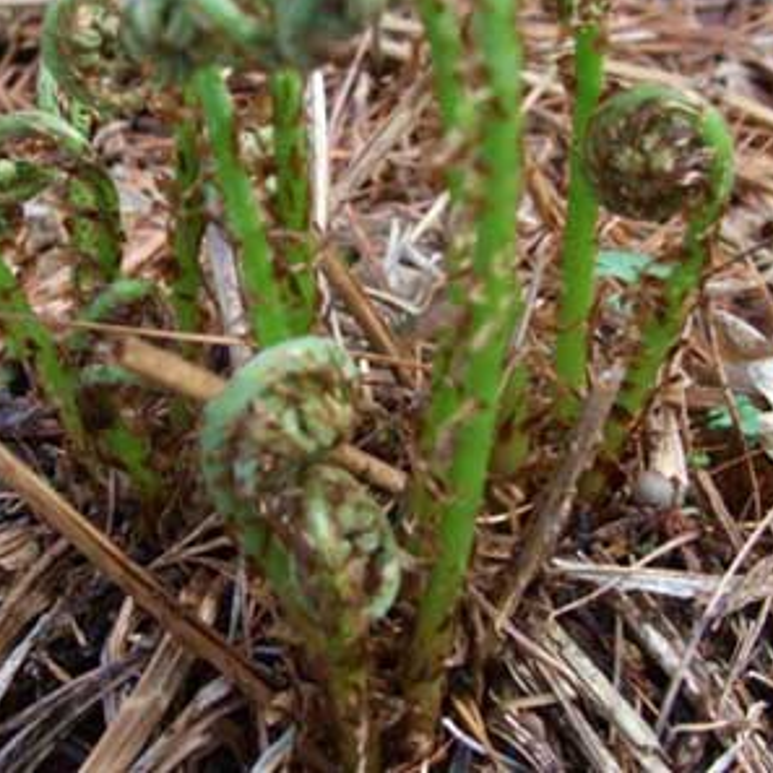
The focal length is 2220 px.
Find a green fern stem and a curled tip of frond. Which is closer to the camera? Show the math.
Green fern stem: pixel (488, 131), depth ≈ 34.9 cm
Curled tip of frond: pixel (300, 485), depth ≈ 39.3 cm
Depths: 34.9 < 39.3
Closer: green fern stem
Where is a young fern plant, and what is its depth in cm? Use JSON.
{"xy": [305, 24], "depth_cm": 33.9}
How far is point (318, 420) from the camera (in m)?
0.382
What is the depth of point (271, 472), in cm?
38.9
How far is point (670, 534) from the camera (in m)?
0.502
